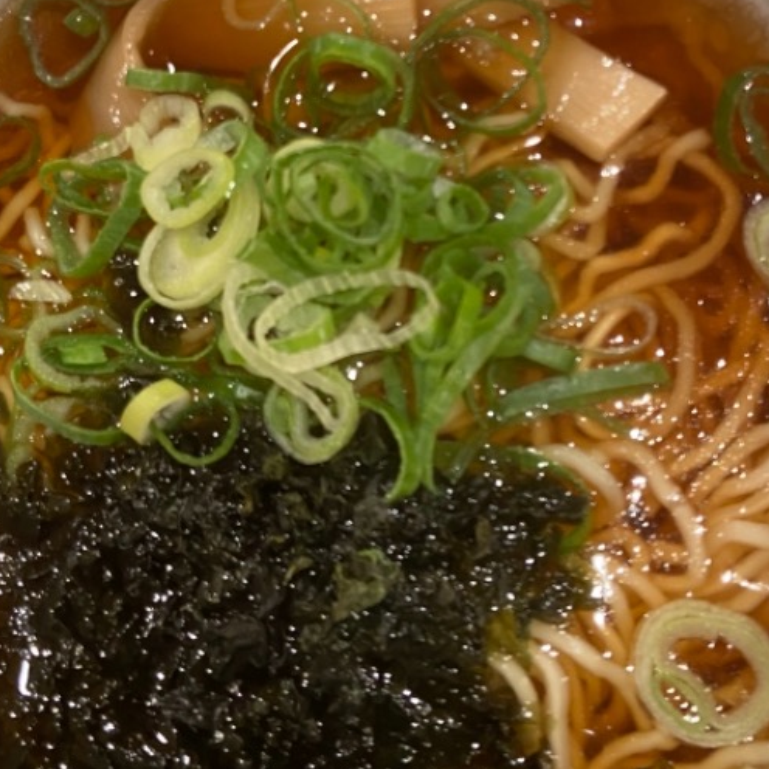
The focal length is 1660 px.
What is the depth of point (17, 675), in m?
0.26
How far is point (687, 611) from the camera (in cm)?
25.8
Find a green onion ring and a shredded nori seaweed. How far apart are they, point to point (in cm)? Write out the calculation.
Green onion ring: at (693, 687), depth ~ 25.8 cm
Shredded nori seaweed: at (220, 662), depth ~ 25.2 cm
Difference across the image ~ 7.3 cm
Depth difference = 25.8 - 25.2 = 0.6 cm
Total distance = sqrt(difference across the image**2 + depth difference**2) = sqrt(7.3**2 + 0.6**2) = 7.3 cm
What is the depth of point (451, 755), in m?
0.25
